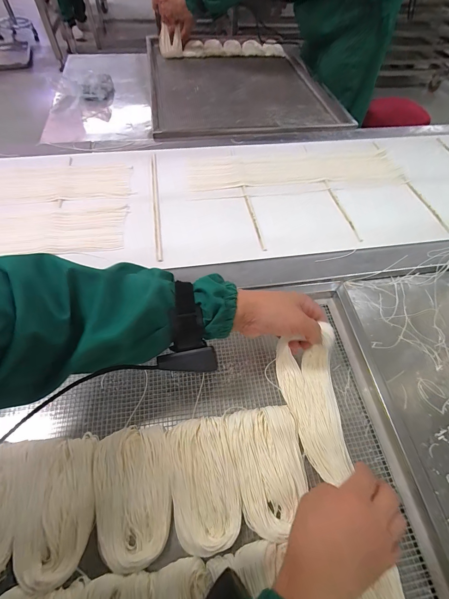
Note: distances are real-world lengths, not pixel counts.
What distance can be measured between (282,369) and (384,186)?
21.26 inches

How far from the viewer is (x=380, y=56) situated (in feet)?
3.06

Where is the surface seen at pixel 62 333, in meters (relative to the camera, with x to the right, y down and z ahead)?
(-0.157, 0.033, 0.270)

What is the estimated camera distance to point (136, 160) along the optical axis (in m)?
0.71

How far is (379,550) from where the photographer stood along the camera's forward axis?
26.2 cm

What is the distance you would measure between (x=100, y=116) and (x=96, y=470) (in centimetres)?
101.0

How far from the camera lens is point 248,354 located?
45.1 cm

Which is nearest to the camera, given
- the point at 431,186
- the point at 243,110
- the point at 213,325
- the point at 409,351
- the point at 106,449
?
the point at 213,325

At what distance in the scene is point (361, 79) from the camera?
0.97 m

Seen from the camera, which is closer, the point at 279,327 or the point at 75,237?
the point at 279,327

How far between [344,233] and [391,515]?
465 millimetres

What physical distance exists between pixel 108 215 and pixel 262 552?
0.61 m

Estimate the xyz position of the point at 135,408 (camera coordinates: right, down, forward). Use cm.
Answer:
(-12.9, 15.8, 40.4)

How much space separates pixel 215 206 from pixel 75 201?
30.7 centimetres

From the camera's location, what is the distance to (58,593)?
0.961ft

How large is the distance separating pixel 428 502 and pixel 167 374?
381 millimetres

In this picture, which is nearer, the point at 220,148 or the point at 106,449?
the point at 106,449

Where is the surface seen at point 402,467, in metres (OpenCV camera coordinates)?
(0.239, 0.225, 0.376)

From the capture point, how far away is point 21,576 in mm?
303

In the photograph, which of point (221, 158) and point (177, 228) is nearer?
point (177, 228)

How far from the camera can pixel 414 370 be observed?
0.45m

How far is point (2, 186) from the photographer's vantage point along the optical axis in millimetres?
635

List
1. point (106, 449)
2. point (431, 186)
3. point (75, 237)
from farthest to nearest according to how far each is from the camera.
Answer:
point (431, 186)
point (75, 237)
point (106, 449)
